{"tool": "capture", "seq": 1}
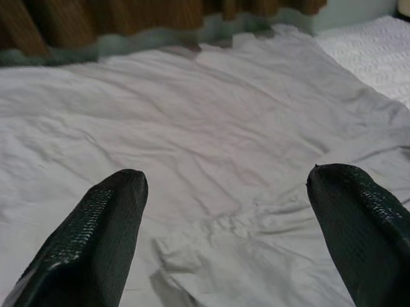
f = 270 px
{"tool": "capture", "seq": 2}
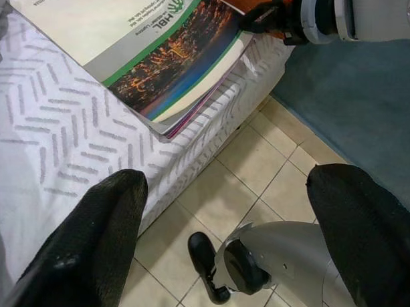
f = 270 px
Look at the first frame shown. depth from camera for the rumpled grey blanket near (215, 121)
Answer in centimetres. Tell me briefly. Roughly 62.3 centimeters from the viewpoint.
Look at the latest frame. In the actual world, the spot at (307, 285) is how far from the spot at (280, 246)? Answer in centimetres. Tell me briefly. Close to 5.6 centimeters.
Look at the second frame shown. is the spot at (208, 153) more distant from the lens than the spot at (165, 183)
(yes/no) Yes.
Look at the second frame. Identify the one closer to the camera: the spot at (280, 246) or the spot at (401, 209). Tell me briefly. The spot at (401, 209) is in front.
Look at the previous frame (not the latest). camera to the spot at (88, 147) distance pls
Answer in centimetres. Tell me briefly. It's roughly 59.8 centimeters from the lens.
